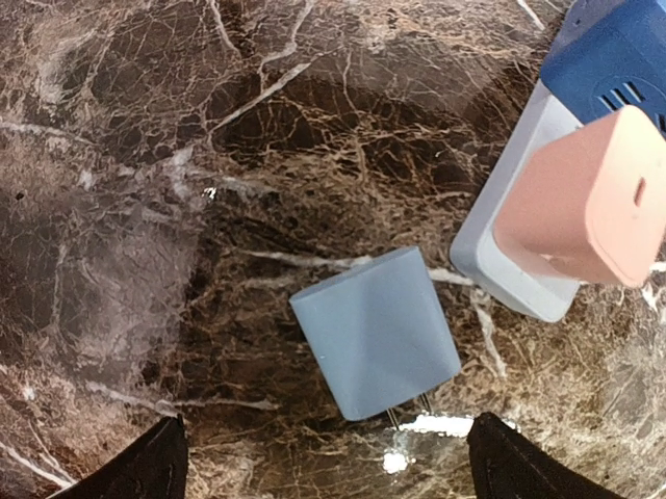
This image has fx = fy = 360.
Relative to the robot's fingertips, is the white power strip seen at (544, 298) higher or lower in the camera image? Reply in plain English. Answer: In the camera image, the white power strip seen at (544, 298) appears higher than the robot's fingertips.
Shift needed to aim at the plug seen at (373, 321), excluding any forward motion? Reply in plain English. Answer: Jog 0.4 in to the right and 1.1 in up.
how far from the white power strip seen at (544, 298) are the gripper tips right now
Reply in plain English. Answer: It measures 3.1 in.
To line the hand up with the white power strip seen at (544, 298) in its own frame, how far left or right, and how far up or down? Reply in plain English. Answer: The alignment correction needed for the white power strip seen at (544, 298) in gripper coordinates is 2.7 in to the right and 1.2 in up.
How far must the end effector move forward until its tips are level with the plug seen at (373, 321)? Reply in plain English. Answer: That'd be 0.8 in.
